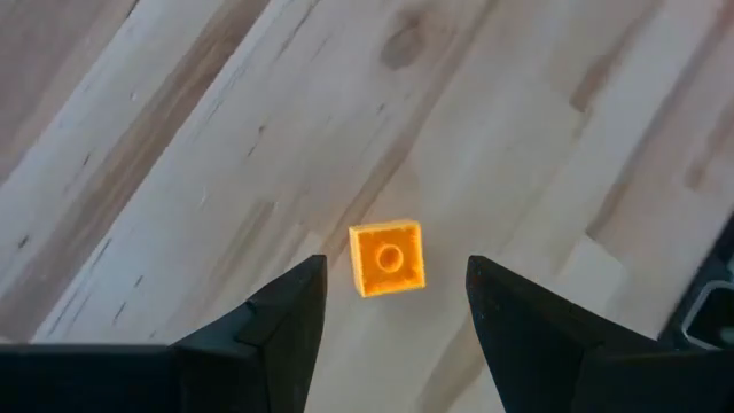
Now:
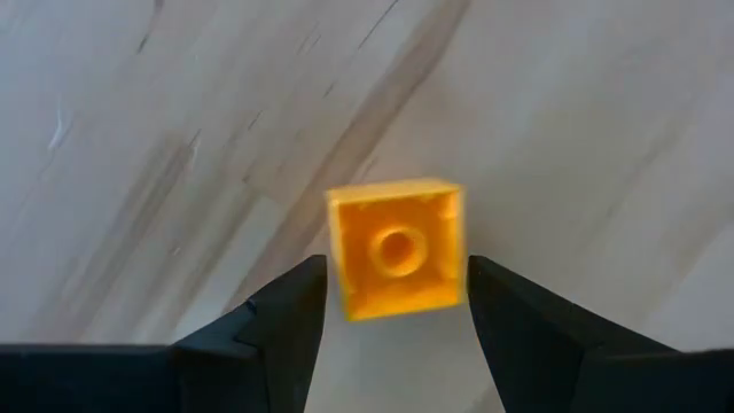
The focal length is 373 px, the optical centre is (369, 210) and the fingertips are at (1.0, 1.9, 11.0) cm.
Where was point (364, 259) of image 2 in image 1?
[372, 263]
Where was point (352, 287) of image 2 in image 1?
[365, 278]
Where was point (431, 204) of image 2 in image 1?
[407, 232]
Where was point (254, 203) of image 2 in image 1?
[306, 235]
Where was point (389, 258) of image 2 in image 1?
[384, 262]
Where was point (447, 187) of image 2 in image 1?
[413, 223]
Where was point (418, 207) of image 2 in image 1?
[400, 233]
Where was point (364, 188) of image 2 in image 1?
[370, 224]
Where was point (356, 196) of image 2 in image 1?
[366, 228]
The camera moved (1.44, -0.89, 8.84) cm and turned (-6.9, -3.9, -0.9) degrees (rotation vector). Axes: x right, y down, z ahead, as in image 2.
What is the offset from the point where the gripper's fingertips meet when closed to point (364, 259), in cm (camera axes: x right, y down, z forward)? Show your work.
Match in image 1: (372, 263)
Lens distortion: small
Without the rotation = (372, 263) rotated by (6.9, 3.9, 0.9) degrees = (397, 218)
Shift in y = 218 − 259 = -41 px
Pixels from centre = 218 − 210 = 8 px
Depth = (focal length × move down − pixels from centre × move ahead) ÷ shift = (373 × (-0.89) − 8 × 8.84) ÷ (-41) = (-331.97 − 70.72) ÷ (-41) = -402.69 ÷ (-41) = 9.8 cm
Right of the camera = (x − centre x) × depth ÷ focal length = (364 − 369) × 9.8 ÷ 373 = -0.1 cm
Down from the camera = (y − centre y) × depth ÷ focal length = (259 − 210) × 9.8 ÷ 373 = 1.3 cm
Offset = (right, down, depth) − fingertips = (-0.1, 1.3, 9.8) − (1.0, 1.9, 11.0) = (-1.1, -0.6, -1.2) cm
Between the fingers? yes
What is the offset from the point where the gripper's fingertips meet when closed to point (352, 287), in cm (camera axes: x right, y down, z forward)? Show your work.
Match in image 1: (365, 278)
Lens distortion: small
Without the rotation = (365, 278) rotated by (6.9, 3.9, 0.9) degrees = (390, 233)
Shift in y = 233 − 287 = -54 px
Pixels from centre = 233 − 210 = 23 px
Depth = (focal length × move down − pixels from centre × move ahead) ÷ shift = (373 × (-0.89) − 23 × 8.84) ÷ (-54) = (-331.97 − 203.32) ÷ (-54) = -535.29 ÷ (-54) = 9.9 cm
Right of the camera = (x − centre x) × depth ÷ focal length = (352 − 369) × 9.9 ÷ 373 = -0.5 cm
Down from the camera = (y − centre y) × depth ÷ focal length = (287 − 210) × 9.9 ÷ 373 = 2.0 cm
Offset = (right, down, depth) − fingertips = (-0.5, 2.0, 9.9) − (1.0, 1.9, 11.0) = (-1.5, 0.1, -1.1) cm
Between the fingers? yes
